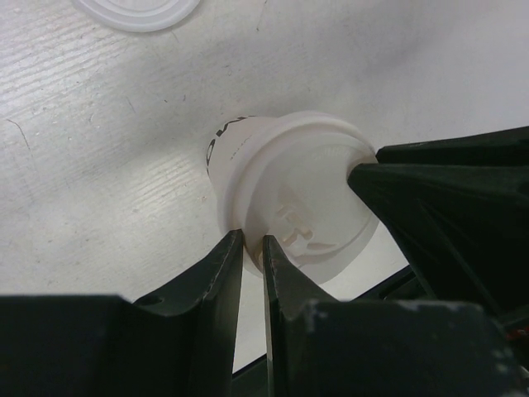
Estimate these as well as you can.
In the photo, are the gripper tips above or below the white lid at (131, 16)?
Below
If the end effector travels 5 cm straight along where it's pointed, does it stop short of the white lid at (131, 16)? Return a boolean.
True
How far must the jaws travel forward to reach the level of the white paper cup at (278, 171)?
Roughly 0.018 m
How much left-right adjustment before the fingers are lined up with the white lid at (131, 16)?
0.075 m left
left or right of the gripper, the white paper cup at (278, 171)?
Right
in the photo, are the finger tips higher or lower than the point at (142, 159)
Lower
